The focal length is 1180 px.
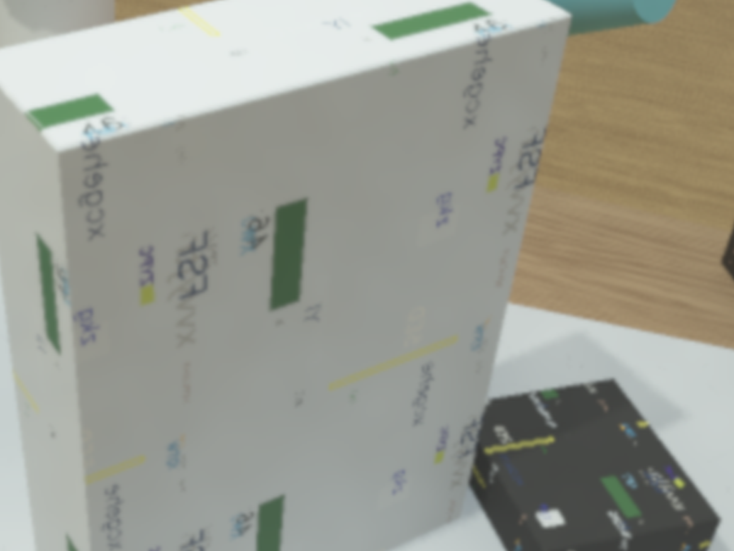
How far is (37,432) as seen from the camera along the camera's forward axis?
38.3cm

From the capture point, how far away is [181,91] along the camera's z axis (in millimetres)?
311

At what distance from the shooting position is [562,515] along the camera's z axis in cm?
46.9

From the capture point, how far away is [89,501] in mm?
357

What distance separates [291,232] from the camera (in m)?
0.35

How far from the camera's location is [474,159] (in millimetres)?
378

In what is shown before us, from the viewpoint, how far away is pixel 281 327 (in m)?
0.37
